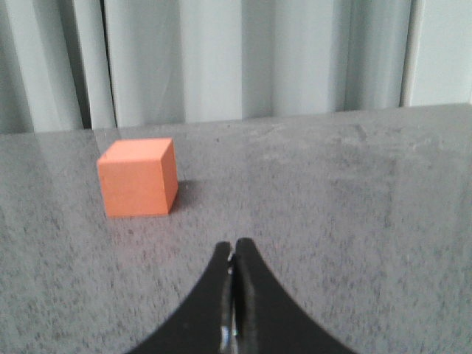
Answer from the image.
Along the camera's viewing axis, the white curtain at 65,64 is 0.630 meters out.
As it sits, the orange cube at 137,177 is 0.060 meters tall.
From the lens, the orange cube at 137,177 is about 0.345 meters away.
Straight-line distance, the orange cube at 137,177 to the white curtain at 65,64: 0.395 meters.
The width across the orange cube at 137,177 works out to 0.078 meters.
